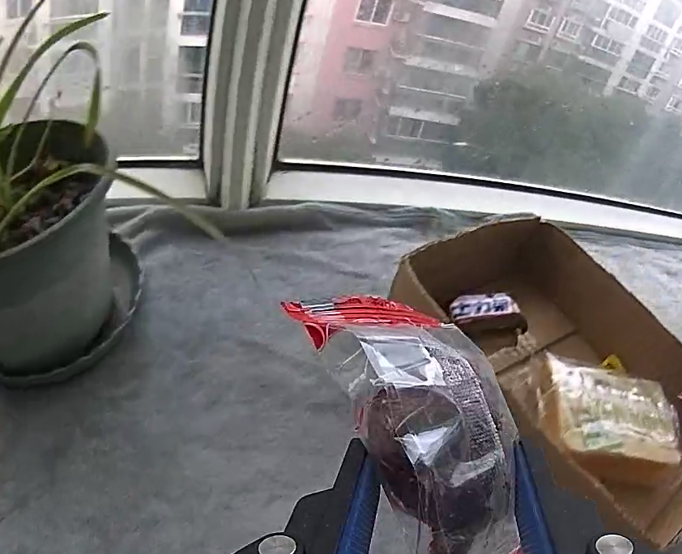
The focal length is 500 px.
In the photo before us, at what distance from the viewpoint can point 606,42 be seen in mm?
401

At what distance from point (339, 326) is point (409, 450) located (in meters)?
0.036

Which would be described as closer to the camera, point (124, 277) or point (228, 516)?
point (228, 516)

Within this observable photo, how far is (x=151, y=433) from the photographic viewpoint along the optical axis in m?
0.276

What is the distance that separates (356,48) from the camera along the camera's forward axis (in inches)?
15.47

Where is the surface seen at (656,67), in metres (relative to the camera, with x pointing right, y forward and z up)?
(0.319, 0.420, 0.235)

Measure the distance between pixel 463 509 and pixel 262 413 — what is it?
0.711ft

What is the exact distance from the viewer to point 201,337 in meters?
0.333

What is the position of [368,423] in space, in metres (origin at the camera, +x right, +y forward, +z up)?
(0.006, 0.110, -0.033)

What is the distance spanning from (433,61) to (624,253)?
31.4 centimetres

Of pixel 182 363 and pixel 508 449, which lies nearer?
pixel 508 449

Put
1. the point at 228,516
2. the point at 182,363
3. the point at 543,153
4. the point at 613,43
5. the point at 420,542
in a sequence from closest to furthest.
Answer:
the point at 420,542
the point at 228,516
the point at 182,363
the point at 613,43
the point at 543,153

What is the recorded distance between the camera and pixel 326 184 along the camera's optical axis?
1.508 ft

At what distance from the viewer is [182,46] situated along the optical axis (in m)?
0.368

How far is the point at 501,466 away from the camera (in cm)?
10.2

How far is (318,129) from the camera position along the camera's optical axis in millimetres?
444

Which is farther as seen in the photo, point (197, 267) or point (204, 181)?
point (204, 181)

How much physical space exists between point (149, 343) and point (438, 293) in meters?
0.219

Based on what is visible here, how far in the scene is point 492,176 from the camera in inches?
19.98

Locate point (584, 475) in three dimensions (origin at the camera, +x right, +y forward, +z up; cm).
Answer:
(12.6, 22.5, -10.5)

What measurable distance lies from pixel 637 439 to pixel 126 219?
0.424 metres

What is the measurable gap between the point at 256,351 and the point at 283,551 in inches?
10.37

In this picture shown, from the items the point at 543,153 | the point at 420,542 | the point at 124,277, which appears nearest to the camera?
the point at 420,542
